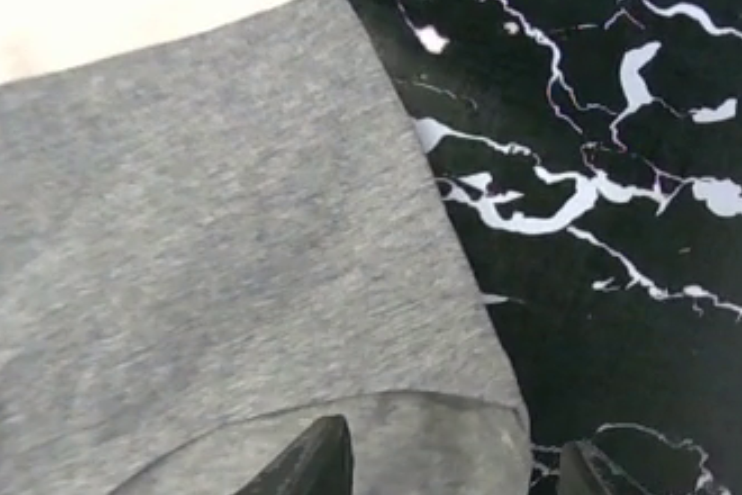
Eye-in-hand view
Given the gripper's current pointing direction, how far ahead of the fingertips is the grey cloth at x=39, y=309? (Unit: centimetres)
Around 5.1 centimetres.
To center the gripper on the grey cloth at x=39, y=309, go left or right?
Left.
